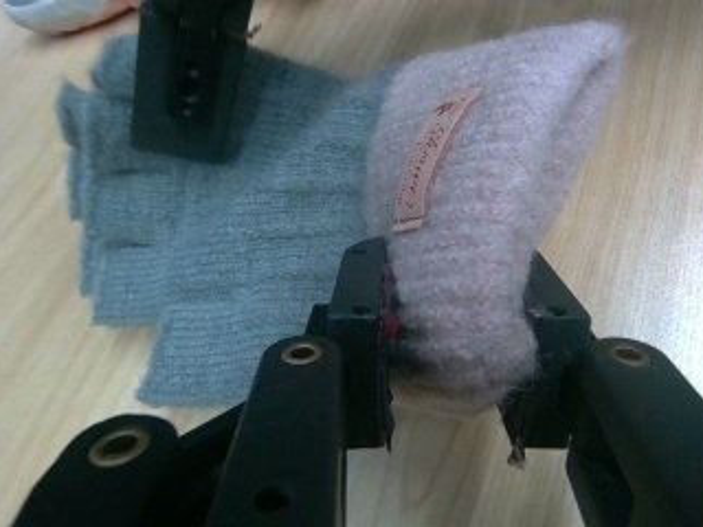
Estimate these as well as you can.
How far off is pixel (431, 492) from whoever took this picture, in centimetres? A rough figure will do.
12 cm
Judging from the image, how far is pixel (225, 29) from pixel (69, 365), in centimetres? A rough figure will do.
13 cm
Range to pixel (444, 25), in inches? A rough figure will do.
7 in
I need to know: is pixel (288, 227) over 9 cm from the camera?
Yes
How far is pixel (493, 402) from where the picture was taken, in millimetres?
82 mm
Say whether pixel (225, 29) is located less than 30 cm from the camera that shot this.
Yes
